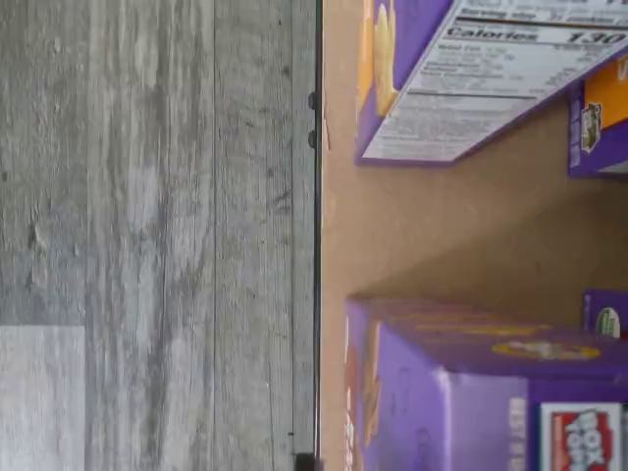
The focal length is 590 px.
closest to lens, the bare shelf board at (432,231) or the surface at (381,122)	the surface at (381,122)
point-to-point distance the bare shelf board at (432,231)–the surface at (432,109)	4.7 in
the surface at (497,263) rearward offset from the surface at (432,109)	4.4 in
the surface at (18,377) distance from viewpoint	13.8 in
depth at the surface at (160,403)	14.0 in
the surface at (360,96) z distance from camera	9.9 in
